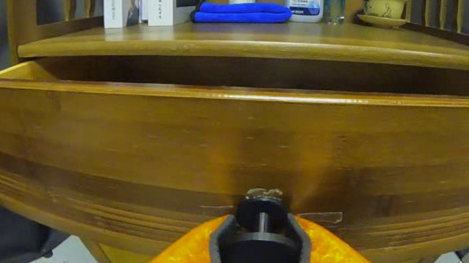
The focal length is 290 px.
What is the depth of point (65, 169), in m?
0.134
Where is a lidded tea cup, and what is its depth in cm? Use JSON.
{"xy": [383, 5], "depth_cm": 43.3}
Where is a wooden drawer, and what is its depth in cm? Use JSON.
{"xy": [270, 144], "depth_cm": 12.2}
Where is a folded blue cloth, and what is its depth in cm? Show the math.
Location: (241, 12)
Endpoints: (195, 12), (291, 12)
Size in pixels = 291 − 195 = 96 px
True size ≈ 13.4 cm
Depth = focal length × true size / size in pixels = 290 × 13.4 / 96 = 40.5 cm
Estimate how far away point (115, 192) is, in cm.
13.6
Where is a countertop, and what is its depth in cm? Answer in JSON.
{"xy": [405, 49], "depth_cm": 22.6}
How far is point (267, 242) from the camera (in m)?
0.097
